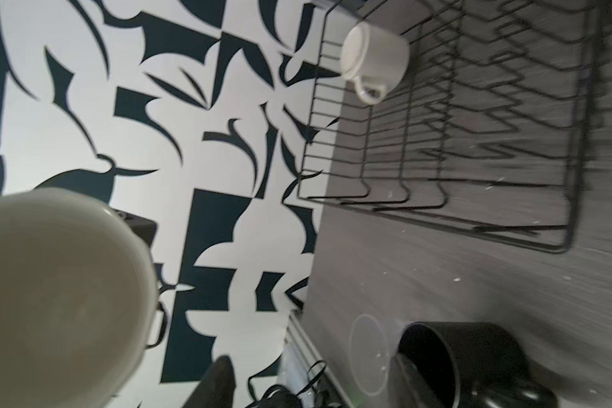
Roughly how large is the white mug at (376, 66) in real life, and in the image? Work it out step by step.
Actual size ~ 10.5 cm
Opposite edges: (341, 51), (403, 78)
Apparent size = sqrt((403 - 341)**2 + (78 - 51)**2) = 68 px
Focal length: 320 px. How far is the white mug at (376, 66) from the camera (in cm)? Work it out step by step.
Depth = focal length * actual size / apparent size = 320 * 10.5 / 68 = 49.4 cm
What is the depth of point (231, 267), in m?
0.745
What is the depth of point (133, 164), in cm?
64.9
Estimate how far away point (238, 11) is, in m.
0.689
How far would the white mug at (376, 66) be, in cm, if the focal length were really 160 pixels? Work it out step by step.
Depth = focal length * actual size / apparent size = 160 * 10.5 / 68 = 24.7 cm
